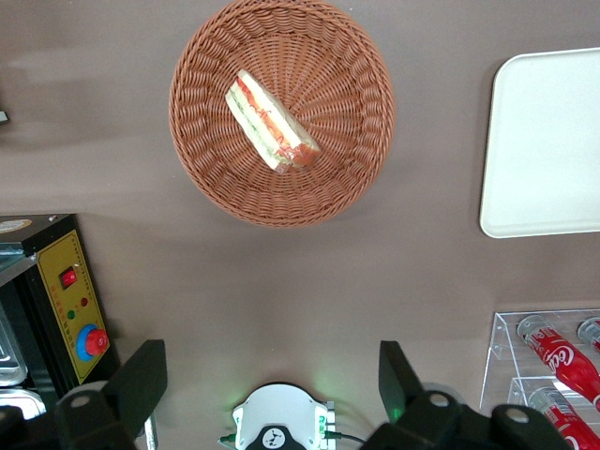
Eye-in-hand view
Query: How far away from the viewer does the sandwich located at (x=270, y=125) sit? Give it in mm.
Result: around 427 mm
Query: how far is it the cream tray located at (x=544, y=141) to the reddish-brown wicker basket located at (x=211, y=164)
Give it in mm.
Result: around 484 mm
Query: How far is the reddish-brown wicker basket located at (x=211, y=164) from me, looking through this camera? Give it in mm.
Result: around 522 mm
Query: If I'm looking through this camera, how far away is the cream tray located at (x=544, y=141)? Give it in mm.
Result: around 526 mm
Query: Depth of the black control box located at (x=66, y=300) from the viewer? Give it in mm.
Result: around 553 mm
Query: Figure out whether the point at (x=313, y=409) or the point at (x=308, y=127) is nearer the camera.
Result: the point at (x=308, y=127)
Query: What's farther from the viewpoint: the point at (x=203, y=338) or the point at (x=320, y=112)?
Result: the point at (x=203, y=338)
